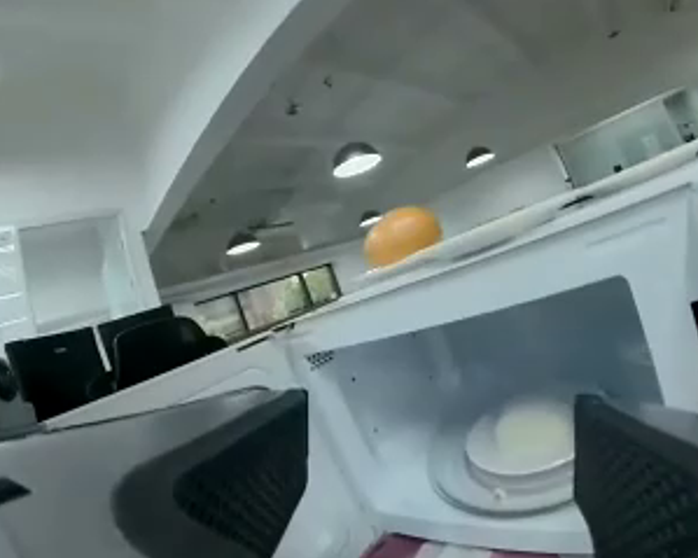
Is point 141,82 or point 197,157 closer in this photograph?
point 197,157

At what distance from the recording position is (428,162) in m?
5.54

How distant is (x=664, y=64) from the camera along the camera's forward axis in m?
2.83

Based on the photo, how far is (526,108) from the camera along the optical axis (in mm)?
4236

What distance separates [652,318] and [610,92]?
532.8 cm

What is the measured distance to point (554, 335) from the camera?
1.378 ft

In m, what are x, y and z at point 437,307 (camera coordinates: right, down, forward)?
(0.056, 0.019, 0.220)

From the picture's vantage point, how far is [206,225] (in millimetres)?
5438

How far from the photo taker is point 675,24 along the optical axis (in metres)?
2.47

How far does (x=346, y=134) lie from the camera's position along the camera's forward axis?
4.41 m

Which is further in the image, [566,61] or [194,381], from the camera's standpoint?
[566,61]

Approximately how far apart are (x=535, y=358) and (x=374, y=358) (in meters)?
0.23

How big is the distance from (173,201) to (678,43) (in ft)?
19.68

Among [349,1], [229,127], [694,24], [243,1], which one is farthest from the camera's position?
[694,24]

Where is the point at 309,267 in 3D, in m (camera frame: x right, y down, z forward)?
(-0.698, -0.199, 6.296)

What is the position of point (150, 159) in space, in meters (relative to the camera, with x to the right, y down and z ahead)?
(-1.740, -0.957, 2.861)

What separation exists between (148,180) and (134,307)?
1.12 metres

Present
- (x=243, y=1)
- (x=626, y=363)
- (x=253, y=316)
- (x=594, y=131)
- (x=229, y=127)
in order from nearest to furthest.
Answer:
1. (x=626, y=363)
2. (x=243, y=1)
3. (x=229, y=127)
4. (x=594, y=131)
5. (x=253, y=316)

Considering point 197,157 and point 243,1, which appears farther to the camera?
point 197,157

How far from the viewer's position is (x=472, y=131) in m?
4.89

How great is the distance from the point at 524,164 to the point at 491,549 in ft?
18.69

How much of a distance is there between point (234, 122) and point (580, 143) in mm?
4833

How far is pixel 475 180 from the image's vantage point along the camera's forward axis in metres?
5.49
